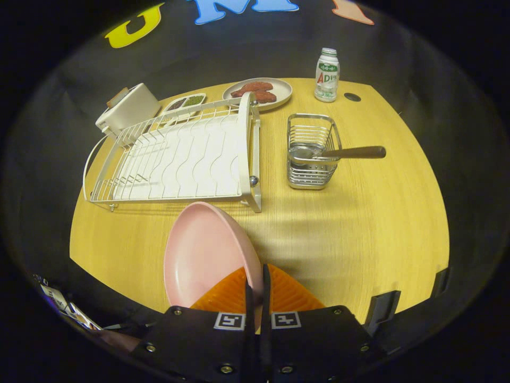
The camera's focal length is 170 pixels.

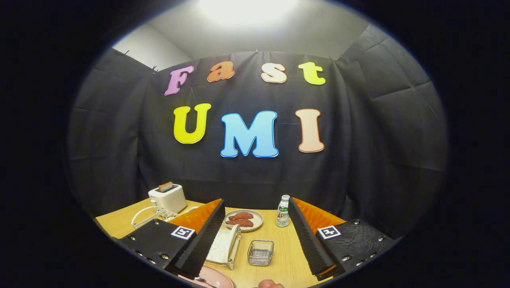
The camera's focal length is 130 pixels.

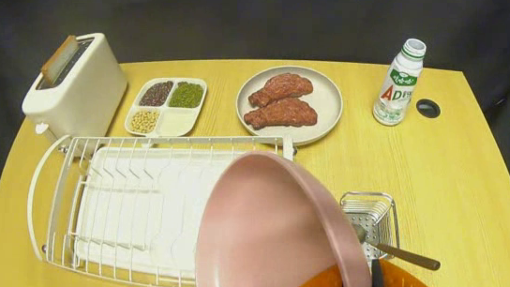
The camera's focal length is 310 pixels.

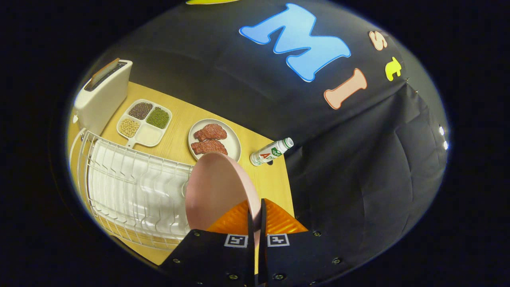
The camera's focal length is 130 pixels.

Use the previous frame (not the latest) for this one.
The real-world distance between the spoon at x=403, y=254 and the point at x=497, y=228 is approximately 9.7 inches.
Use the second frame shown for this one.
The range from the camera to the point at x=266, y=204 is 28.1 inches.
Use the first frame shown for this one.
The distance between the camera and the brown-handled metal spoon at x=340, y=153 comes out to 7.1 inches.
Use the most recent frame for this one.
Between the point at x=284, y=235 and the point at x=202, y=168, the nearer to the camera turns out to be the point at x=284, y=235.
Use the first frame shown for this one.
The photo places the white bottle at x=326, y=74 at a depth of 11.4 inches.
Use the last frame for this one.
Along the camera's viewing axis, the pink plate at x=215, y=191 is 7.7 inches out.
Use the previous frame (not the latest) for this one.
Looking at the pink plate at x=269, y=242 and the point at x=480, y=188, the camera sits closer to the pink plate at x=269, y=242.
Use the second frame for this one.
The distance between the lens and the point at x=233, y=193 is 28.9 inches.
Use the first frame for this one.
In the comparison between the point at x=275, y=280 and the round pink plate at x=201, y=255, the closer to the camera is the point at x=275, y=280.
